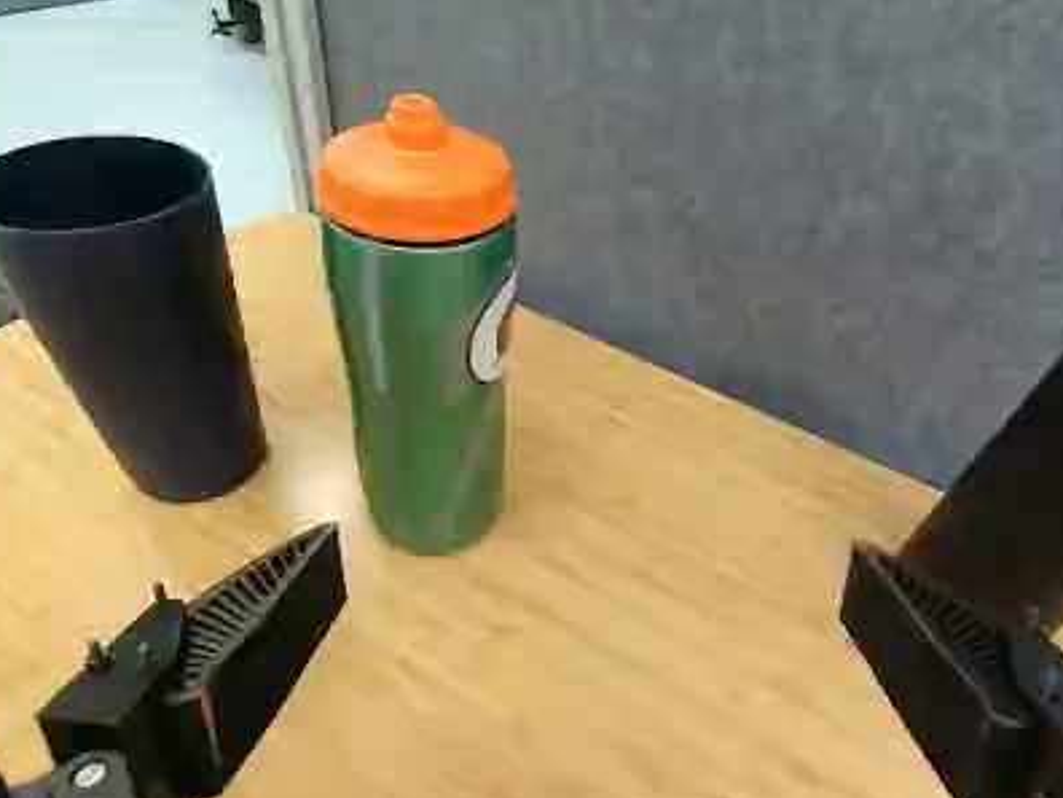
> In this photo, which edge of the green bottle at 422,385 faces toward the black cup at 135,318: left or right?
Left.
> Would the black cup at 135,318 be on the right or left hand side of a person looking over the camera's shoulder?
Left.
